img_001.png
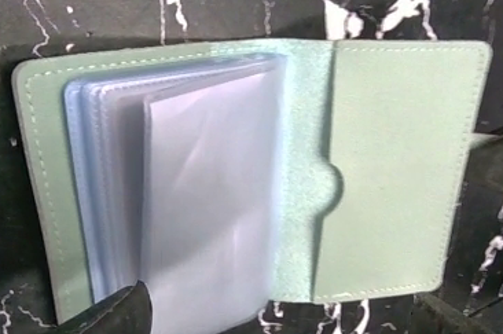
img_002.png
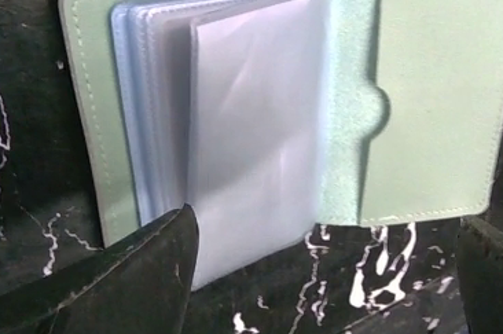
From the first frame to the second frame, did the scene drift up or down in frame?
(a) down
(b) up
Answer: (b)
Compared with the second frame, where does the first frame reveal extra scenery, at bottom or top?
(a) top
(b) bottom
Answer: (a)
